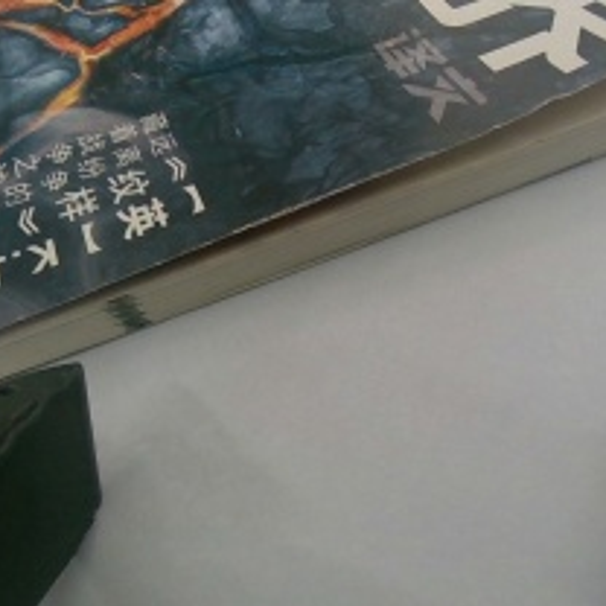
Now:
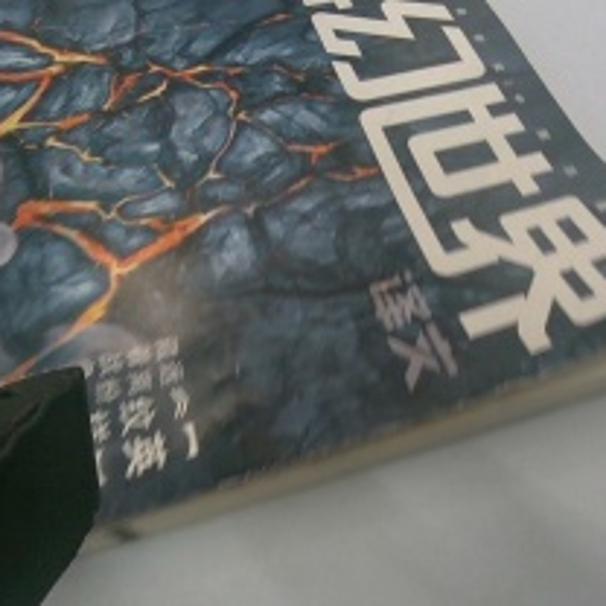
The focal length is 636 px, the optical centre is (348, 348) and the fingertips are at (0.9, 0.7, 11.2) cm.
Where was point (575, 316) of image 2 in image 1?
out of view
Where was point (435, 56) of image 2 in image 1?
out of view
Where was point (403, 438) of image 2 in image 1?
[433, 179]
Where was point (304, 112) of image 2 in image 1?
out of view
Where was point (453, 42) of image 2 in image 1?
out of view
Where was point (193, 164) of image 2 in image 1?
out of view
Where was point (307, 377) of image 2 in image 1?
[319, 128]
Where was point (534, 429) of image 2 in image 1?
[570, 182]
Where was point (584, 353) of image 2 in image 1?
out of view
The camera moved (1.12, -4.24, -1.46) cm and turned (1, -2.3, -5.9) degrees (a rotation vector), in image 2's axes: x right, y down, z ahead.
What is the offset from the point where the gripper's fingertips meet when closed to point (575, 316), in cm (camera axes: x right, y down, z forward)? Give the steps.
In image 1: out of view, so can't triangulate
Estimated depth ≈ 12.7 cm
Right of the camera = (x - centre x) * depth / focal length = (575 - 348) * 12.7 / 636 = 4.5 cm
Down from the camera = (y - centre y) * depth / focal length = (316 - 348) * 12.7 / 636 = -0.6 cm
From the fingertips = (right, down, depth) - fingertips = (4.5, -0.6, 12.7) - (0.9, 0.7, 11.2) = (3.6, -1.3, 1.5) cm
Would closing now pinch that exact spot? no
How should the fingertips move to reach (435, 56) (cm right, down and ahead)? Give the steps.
In image 1: out of view, so can't triangulate
Estimated depth ≈ 17.8 cm
Right of the camera = (x - centre x) * depth / focal length = (435 - 348) * 17.8 / 636 = 2.4 cm
Down from the camera = (y - centre y) * depth / focal length = (56 - 348) * 17.8 / 636 = -8.2 cm
From the fingertips = (right, down, depth) - fingertips = (2.4, -8.2, 17.8) - (0.9, 0.7, 11.2) = (1.5, -8.9, 6.6) cm
Would closing now pinch that exact spot? no
